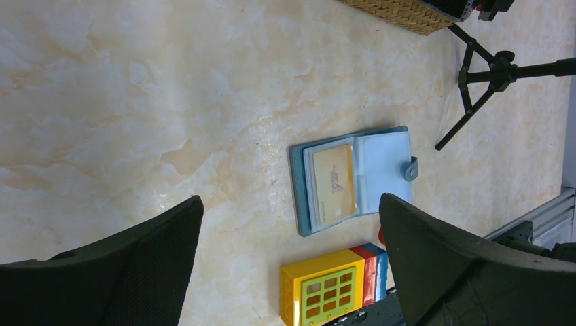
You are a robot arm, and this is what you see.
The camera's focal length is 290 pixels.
Ignoring sideways offset, the thin black stand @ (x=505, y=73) is ahead of the fingertips along the tool axis by 24.3 centimeters.
Relative to my fingers, the tan-yellow card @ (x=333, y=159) is on my right.
The approach-axis offset between the TCP and the tan-yellow card is 13.3 centimeters.
In the photo, the thin black stand is found to the right of the gripper.
